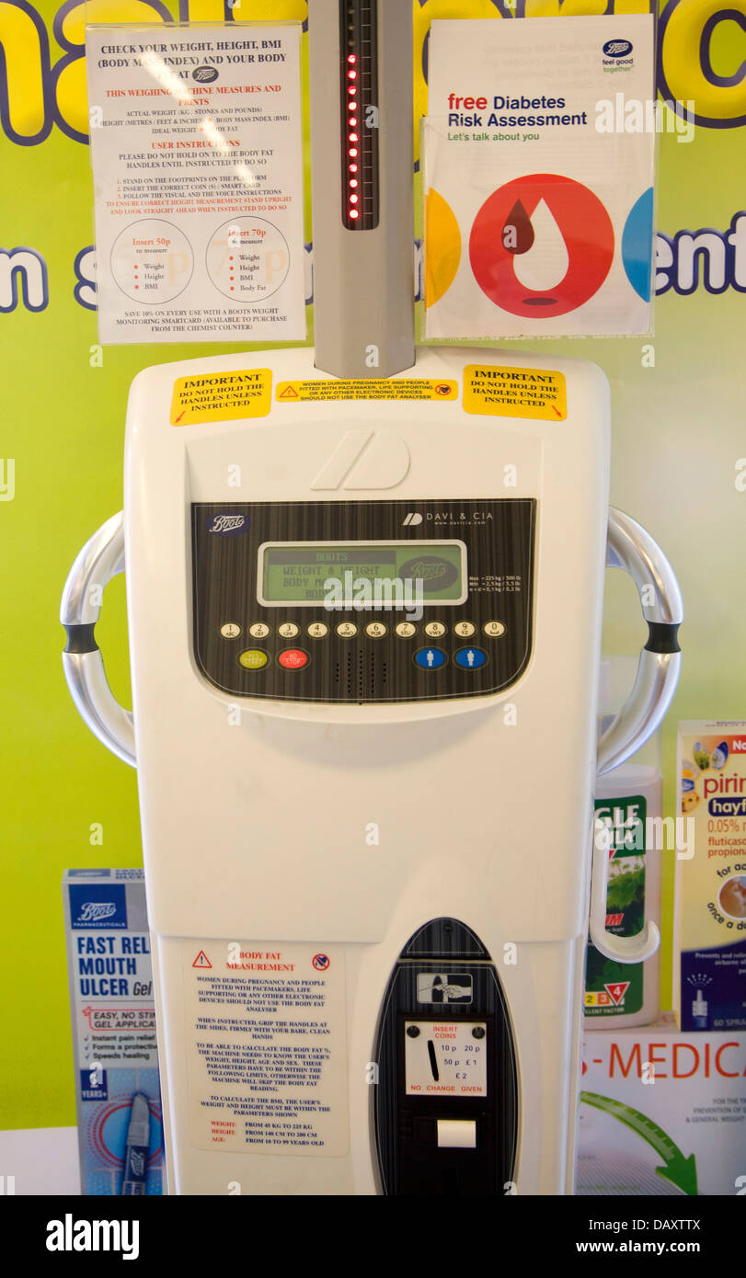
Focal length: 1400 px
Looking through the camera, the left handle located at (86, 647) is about 54.3 inches away.
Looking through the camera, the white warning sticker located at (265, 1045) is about 50.7 inches away.
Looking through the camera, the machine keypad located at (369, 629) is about 49.7 inches away.
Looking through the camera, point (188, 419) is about 50.7 inches away.
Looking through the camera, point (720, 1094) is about 70.5 inches away.
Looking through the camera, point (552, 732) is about 48.9 inches away.
